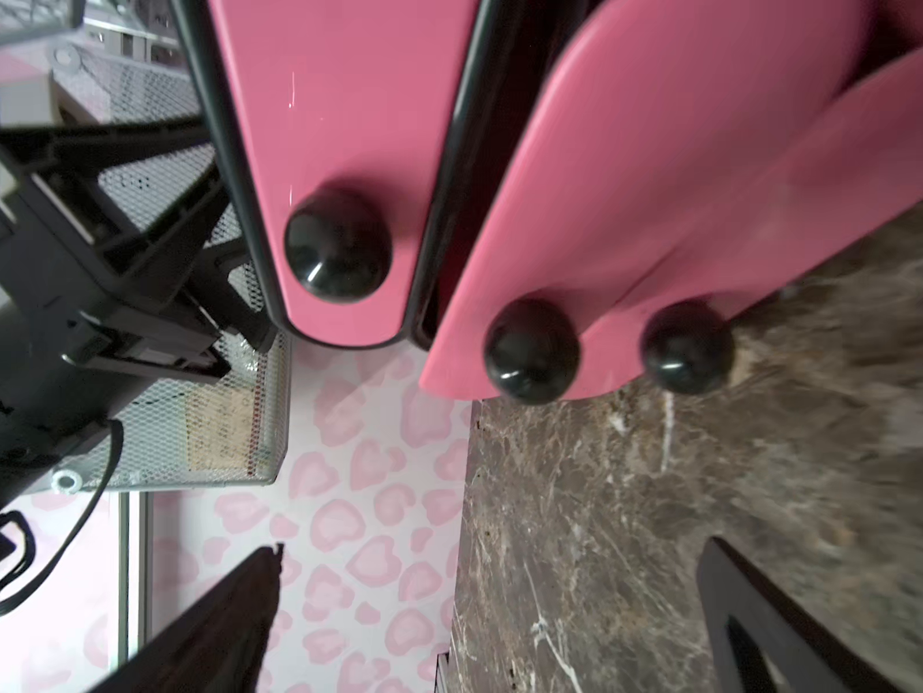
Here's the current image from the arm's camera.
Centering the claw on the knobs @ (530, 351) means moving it 1.2 cm right and 3.8 cm up.
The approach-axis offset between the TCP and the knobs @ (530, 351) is 3.5 cm.
